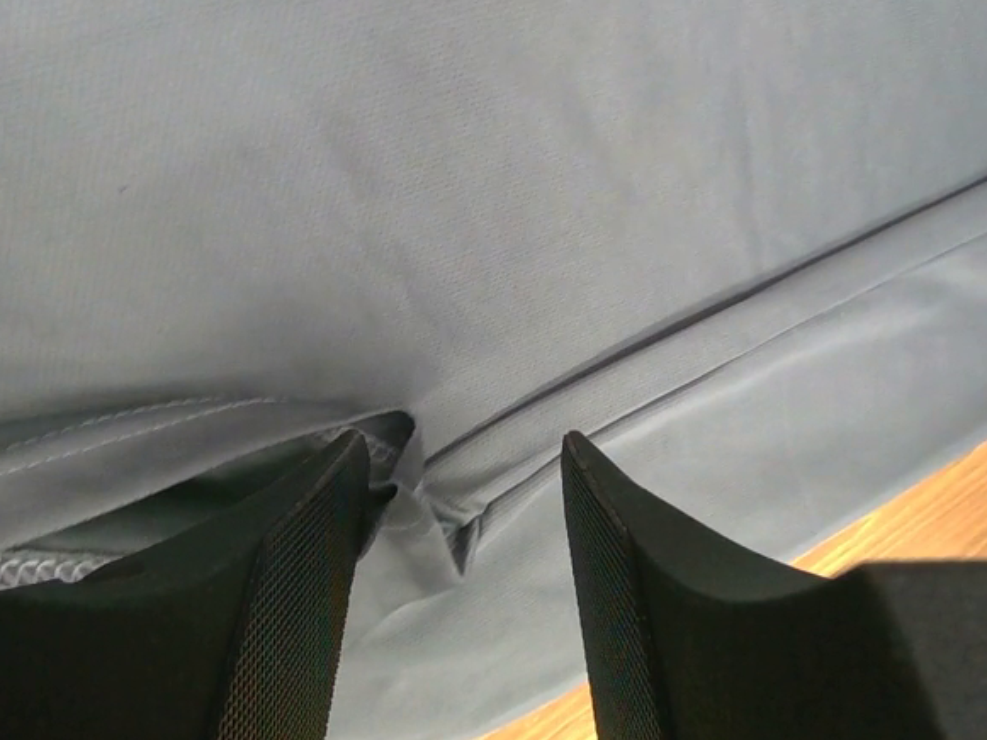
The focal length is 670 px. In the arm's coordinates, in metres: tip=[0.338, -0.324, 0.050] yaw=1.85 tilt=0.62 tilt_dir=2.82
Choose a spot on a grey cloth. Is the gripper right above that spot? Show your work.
Grey cloth: pixel (277, 192)
Spot straight below the gripper: (420, 393)
Gap right in the picture: about -0.030 m
Gap up in the picture: about 0.053 m
Picture right, in the arm's axes = (cos(yaw), sin(yaw)) = (cos(1.85), sin(1.85)) = (-0.276, 0.961)
Picture up, in the arm's axes = (-sin(yaw), cos(yaw)) = (-0.961, -0.276)
Move = gap right * picture right + gap up * picture up = -0.030 * (-0.276, 0.961) + 0.053 * (-0.961, -0.276) = (-0.043, -0.043) m
Goal = tip + move = (0.338, -0.324) + (-0.043, -0.043) = (0.295, -0.367) m
Distance to move = sqrt((-0.043)^2 + (-0.043)^2) = 0.061 m
Lined up (within 0.02 m)? 0.061 >= 0.02, so no
